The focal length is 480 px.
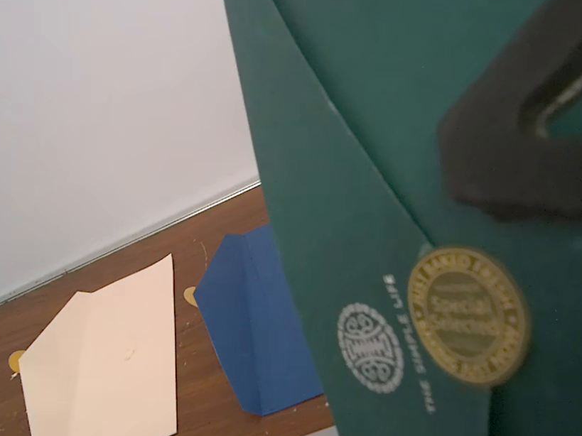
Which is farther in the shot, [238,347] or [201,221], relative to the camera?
[201,221]

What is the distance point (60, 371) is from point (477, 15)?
48.8 cm

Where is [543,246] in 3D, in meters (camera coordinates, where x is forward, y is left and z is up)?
(0.077, -0.039, -0.004)

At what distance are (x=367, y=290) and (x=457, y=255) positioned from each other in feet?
0.087

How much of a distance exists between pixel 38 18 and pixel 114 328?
31.2cm

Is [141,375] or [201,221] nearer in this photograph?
[141,375]

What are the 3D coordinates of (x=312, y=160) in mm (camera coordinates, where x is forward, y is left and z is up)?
(122, -5, 13)

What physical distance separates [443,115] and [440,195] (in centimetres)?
1.4

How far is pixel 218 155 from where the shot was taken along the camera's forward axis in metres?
0.603

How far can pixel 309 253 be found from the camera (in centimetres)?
12.5

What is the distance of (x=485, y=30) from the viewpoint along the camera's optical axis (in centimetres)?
8.6

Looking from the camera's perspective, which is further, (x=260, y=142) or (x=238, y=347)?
(x=238, y=347)

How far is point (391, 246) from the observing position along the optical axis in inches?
4.00

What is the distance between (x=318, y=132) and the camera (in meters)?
0.119

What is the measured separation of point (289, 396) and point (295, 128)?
11.34 inches

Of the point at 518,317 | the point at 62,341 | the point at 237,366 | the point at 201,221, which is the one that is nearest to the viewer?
the point at 518,317

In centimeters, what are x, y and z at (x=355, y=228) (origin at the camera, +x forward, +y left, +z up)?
(11.1, -1.4, -0.3)

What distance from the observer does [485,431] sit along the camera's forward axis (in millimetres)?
89

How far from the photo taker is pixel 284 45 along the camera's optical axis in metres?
0.127

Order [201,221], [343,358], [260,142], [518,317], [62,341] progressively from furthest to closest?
[201,221]
[62,341]
[260,142]
[343,358]
[518,317]

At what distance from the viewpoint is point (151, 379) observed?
430 millimetres

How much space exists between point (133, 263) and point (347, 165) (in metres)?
0.509

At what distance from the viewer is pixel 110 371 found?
453mm
